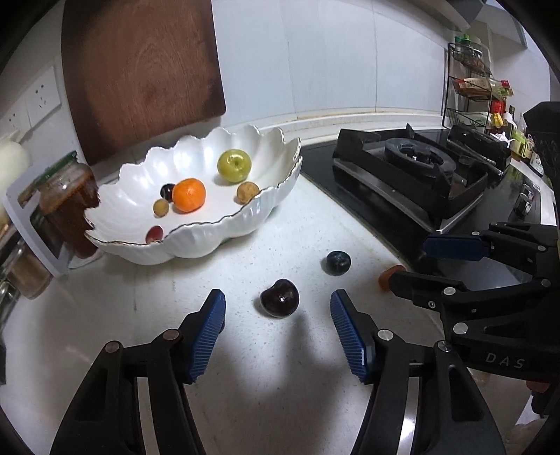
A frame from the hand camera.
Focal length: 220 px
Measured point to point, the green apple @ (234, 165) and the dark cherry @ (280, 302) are 0.199 m apart.
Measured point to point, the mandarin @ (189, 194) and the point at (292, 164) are 0.128 m apart.
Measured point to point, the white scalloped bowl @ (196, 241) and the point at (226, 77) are 0.327 m apart.
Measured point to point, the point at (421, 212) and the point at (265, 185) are 0.199 m apart.
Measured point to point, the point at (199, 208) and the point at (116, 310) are 0.163 m apart.
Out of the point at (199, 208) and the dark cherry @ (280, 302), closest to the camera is the dark cherry @ (280, 302).
